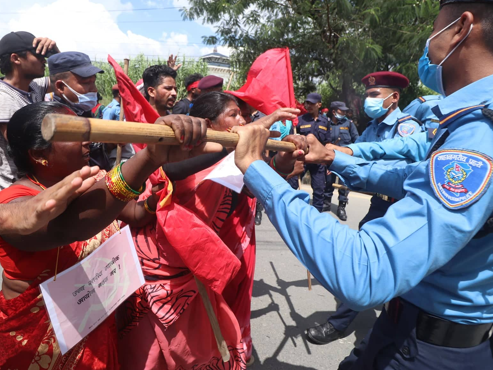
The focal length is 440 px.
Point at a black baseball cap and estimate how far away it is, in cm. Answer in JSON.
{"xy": [17, 43], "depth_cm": 179.0}
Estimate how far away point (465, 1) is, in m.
0.874
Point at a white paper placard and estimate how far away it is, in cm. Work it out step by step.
Position in the image: (92, 289)
Opposite edges: (54, 332), (133, 242)
Apparent size = √((133 - 54)² + (332 - 242)²) = 120 px
Real size ≈ 28.1 cm
Depth = focal length × real size / apparent size = 440 × 28.1 / 120 = 103.0 cm
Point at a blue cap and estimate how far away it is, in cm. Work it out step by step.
Position in the image: (72, 64)
Opposite edges: (47, 60), (102, 69)
Apparent size = √((102 - 47)² + (69 - 60)²) = 56 px
Real size ≈ 24.5 cm
Depth = focal length × real size / apparent size = 440 × 24.5 / 56 = 192.5 cm
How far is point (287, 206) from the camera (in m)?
0.850
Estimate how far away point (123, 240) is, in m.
1.085
